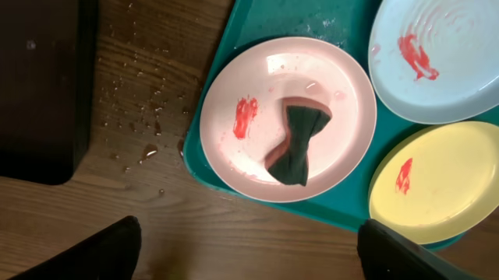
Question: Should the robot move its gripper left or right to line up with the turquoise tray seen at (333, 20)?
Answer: Right.

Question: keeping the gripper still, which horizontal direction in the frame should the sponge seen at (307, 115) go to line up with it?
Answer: Left.

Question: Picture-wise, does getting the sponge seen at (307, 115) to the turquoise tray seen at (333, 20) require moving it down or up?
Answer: Up.

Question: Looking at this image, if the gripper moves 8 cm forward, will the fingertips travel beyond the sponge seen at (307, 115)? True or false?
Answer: False.

